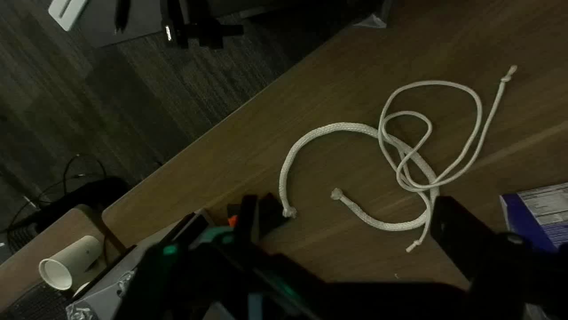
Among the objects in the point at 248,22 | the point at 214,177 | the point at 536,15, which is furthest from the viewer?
the point at 248,22

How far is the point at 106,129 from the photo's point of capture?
1678mm

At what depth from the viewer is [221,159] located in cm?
63.6

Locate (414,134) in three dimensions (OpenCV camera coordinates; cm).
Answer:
(20.3, -4.4, 51.2)

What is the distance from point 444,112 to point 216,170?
0.420 metres

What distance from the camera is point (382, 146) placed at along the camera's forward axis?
0.510 m

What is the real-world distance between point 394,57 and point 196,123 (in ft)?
3.859

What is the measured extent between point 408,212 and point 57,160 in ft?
6.584

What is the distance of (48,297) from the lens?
0.859 metres

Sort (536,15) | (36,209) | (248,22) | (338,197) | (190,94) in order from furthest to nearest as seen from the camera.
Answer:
(36,209), (190,94), (248,22), (338,197), (536,15)

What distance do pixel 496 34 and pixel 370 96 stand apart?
0.584 feet

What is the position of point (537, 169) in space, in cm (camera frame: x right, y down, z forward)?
(37.4, 1.1, 48.4)

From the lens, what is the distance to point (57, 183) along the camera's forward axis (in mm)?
1948

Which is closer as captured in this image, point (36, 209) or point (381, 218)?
point (381, 218)

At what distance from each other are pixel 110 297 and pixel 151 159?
3.939 feet

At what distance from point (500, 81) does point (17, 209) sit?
2.718 m

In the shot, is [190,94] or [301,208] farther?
[190,94]

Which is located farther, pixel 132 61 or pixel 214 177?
pixel 132 61

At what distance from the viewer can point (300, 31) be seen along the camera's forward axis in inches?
47.95

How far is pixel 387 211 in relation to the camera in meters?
0.580

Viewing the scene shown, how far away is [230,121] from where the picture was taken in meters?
0.597

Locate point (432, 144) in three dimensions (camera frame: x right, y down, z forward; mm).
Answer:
(231, -27, 511)

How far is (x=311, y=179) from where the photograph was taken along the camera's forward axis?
59.8 cm
